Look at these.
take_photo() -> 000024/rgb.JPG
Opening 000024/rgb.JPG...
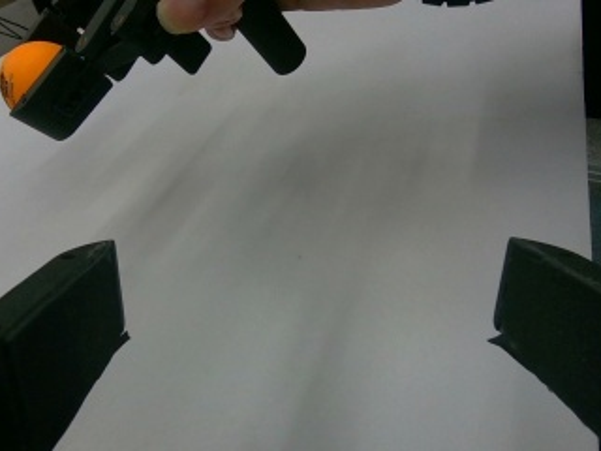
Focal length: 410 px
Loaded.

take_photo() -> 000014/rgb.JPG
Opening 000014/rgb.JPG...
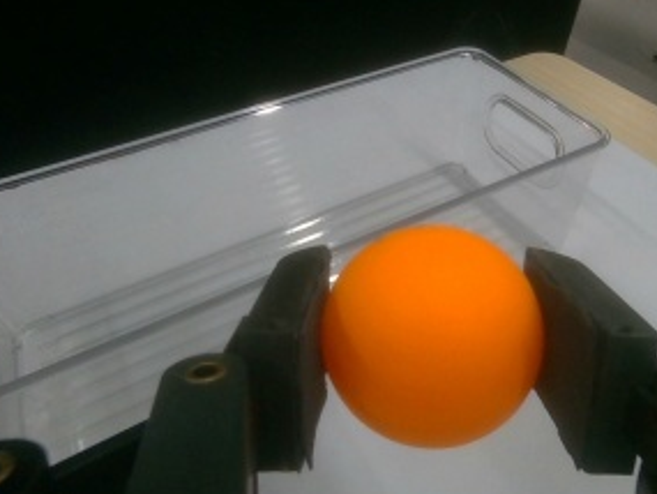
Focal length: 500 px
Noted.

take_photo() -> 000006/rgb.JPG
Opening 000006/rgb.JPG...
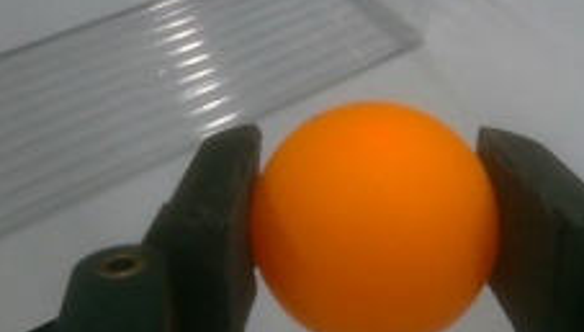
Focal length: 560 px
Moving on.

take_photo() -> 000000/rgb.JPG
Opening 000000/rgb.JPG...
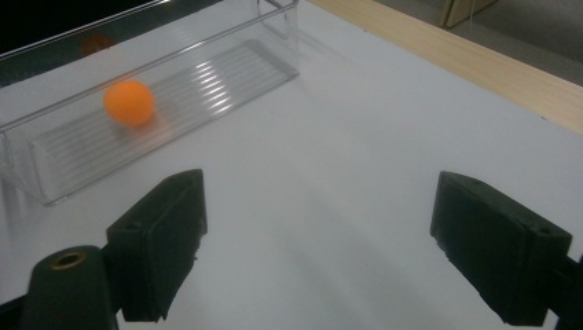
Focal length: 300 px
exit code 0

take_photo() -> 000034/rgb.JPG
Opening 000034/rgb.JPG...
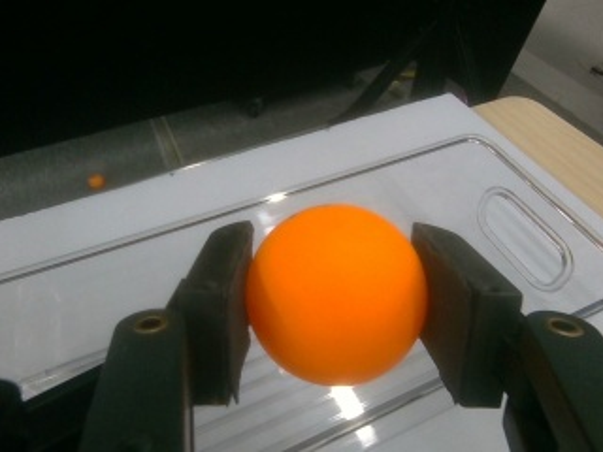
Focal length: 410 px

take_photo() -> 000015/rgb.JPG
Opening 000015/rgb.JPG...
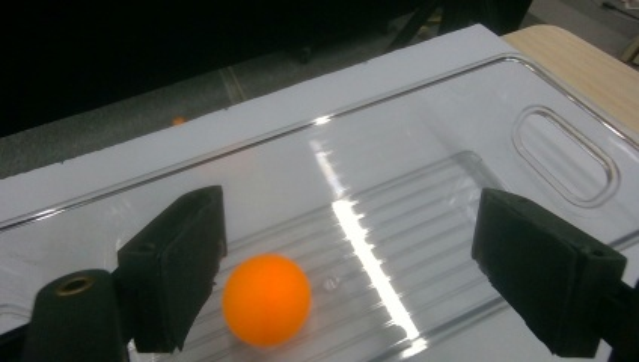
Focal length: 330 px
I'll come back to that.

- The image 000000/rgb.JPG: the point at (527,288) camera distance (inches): 2.6
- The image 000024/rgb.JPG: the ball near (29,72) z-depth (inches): 6.8
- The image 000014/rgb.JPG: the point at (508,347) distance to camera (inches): 2.7
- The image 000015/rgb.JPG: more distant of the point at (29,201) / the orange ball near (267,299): point at (29,201)
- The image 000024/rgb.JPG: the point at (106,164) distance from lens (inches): 11.6
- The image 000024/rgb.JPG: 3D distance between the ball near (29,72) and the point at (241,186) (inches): 5.4
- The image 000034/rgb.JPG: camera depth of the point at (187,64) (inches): 45.2
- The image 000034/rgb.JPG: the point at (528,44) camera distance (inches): 73.3
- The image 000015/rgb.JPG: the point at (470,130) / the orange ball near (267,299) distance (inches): 7.1
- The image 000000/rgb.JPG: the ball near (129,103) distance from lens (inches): 9.9
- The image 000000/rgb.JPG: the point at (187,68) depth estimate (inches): 12.8
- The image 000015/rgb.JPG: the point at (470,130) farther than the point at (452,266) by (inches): 2.1
